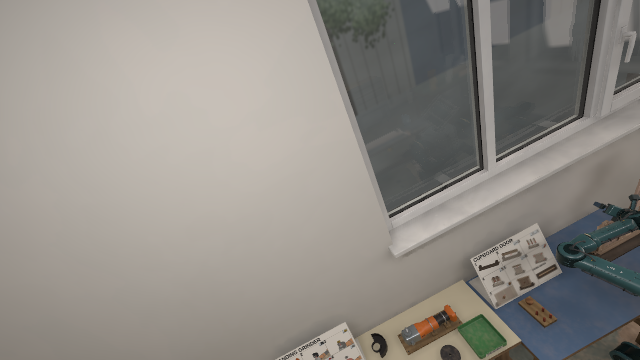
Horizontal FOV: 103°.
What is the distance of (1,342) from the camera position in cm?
93.0

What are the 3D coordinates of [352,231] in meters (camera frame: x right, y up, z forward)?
(0.146, -0.232, 1.148)

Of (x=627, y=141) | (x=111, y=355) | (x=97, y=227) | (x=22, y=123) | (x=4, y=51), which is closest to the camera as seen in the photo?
(x=4, y=51)

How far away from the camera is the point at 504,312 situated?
52.78 inches

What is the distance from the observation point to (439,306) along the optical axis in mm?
1447

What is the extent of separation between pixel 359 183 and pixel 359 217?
17.0cm

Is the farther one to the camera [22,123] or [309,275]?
[309,275]

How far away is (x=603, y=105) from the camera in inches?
51.86

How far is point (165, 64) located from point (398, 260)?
4.161 feet

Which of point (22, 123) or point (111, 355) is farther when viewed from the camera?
point (111, 355)

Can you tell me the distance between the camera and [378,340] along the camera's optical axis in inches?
56.07

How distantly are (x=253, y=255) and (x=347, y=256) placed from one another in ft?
1.428

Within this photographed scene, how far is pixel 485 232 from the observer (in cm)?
140.9

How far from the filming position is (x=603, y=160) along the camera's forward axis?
1.412 meters

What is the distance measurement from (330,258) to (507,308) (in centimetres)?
100.9

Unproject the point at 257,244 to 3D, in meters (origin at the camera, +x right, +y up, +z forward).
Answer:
(-0.256, -0.264, 1.043)

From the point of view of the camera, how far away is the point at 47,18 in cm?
60.7

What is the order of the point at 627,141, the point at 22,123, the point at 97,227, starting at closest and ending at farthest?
1. the point at 22,123
2. the point at 97,227
3. the point at 627,141

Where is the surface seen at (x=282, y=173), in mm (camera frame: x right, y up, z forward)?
(-138, 24, 938)

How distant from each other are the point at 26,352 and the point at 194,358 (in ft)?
2.003

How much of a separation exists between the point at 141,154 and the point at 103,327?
2.538 ft

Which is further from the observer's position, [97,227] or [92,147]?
[97,227]

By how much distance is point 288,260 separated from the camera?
1122 mm
